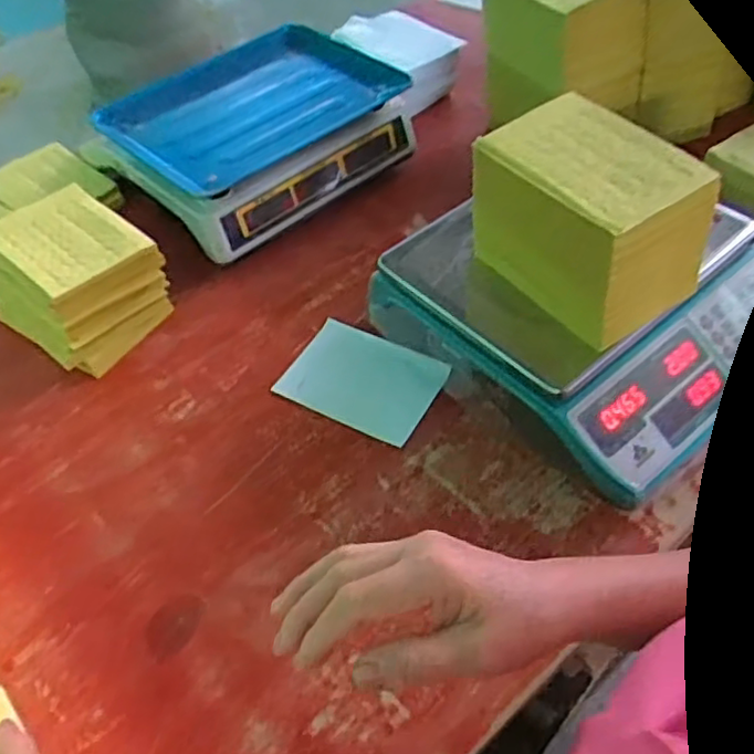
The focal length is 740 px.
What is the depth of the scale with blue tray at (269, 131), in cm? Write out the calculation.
Edges: (82, 152), (409, 78)
Real size ≈ 43.3 cm
Apparent size = sqrt((409 - 82)^2 + (152 - 78)^2) = 335 px
Depth = focal length * real size / apparent size = 740 * 43.3 / 335 = 95.6 cm
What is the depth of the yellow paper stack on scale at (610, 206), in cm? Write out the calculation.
Edges: (486, 134), (690, 295)
Real size ≈ 22.6 cm
Apparent size = sqrt((690 - 486)^2 + (295 - 134)^2) = 260 px
Depth = focal length * real size / apparent size = 740 * 22.6 / 260 = 64.3 cm
